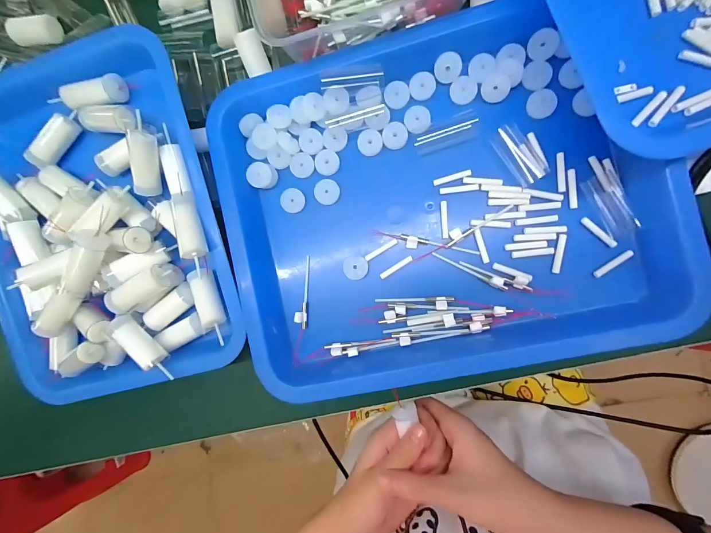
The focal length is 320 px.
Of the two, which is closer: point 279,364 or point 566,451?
point 279,364

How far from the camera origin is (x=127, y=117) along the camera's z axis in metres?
0.256

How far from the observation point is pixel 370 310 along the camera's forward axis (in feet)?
0.893

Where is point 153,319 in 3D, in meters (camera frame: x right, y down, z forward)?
(-0.177, 0.047, 0.284)

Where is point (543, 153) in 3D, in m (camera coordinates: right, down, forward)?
(0.148, -0.088, 0.254)

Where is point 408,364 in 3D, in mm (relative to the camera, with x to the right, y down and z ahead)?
(43, 79, 262)

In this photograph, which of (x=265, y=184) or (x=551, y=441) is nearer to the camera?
(x=265, y=184)

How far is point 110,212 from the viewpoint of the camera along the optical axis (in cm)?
25.1

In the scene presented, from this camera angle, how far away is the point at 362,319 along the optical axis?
27.4cm

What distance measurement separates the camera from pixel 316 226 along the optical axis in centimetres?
28.0

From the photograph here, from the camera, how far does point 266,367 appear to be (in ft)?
0.845

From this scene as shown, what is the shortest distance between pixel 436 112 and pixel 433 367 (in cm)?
20.8

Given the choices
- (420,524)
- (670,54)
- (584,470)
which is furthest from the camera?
(584,470)

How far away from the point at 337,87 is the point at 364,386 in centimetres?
24.2

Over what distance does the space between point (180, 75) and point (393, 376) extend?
32.3 centimetres

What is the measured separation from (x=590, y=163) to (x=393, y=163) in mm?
152

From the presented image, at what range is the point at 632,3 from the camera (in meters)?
0.221

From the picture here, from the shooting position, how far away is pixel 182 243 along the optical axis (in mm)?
250

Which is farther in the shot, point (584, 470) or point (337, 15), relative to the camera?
point (584, 470)

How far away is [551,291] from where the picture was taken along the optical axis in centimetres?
25.1

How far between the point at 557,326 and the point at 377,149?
0.203m

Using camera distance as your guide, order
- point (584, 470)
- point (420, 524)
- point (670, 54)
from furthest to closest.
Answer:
point (584, 470), point (420, 524), point (670, 54)

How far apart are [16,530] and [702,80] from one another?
136.6cm
